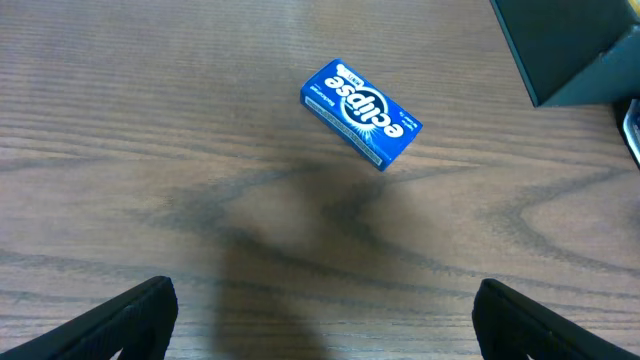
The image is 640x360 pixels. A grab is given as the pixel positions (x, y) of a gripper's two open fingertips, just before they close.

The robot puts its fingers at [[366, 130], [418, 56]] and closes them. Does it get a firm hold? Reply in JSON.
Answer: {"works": false, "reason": "finger_hits_object"}

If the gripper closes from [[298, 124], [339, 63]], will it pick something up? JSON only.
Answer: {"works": true}

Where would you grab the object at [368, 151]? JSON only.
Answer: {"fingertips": [[312, 145], [385, 88]]}

